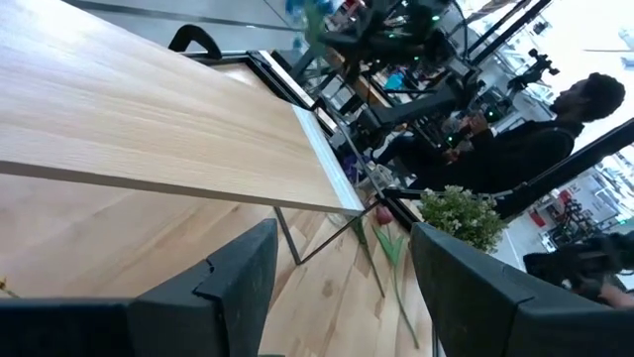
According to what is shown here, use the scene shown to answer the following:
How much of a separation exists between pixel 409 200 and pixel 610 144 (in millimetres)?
461

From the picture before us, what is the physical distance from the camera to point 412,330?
60.4 centimetres

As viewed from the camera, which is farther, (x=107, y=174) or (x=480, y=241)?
(x=480, y=241)

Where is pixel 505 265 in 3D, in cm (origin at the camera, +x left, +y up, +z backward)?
(-4.3, -1.9, -7.4)

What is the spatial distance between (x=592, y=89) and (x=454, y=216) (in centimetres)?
144.7

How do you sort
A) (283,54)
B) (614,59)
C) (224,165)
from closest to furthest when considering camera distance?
(224,165)
(283,54)
(614,59)

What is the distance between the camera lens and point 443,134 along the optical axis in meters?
2.139

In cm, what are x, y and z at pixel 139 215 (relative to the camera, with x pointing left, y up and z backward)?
(21.3, -4.1, -37.9)

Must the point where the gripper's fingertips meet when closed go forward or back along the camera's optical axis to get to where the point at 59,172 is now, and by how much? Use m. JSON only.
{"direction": "forward", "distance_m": 0.085}

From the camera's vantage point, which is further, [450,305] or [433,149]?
[433,149]

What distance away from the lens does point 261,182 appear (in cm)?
32.0

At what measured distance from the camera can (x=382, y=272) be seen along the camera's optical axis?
66.4 cm

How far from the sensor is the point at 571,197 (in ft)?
13.691

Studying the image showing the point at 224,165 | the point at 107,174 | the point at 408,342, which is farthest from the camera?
the point at 408,342

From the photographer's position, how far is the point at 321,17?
2.034 feet

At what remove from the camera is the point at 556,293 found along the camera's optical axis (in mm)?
62

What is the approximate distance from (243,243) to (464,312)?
0.057 m

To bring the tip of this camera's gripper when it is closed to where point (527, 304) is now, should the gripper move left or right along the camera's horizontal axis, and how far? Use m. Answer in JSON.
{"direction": "right", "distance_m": 0.028}

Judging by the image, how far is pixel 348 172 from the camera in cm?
72.1

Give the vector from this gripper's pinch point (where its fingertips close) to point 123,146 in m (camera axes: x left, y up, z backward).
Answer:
(0.154, 0.045, -0.125)

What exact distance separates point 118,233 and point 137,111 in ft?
0.514

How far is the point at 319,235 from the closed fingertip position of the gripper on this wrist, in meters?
0.493

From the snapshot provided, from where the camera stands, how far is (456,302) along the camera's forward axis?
0.078 metres

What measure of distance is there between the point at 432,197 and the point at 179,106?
621 mm

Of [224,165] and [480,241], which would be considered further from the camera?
[480,241]

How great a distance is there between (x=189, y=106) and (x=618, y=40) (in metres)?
5.107

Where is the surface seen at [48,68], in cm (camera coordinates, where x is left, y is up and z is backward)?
(19.7, 8.2, -23.1)
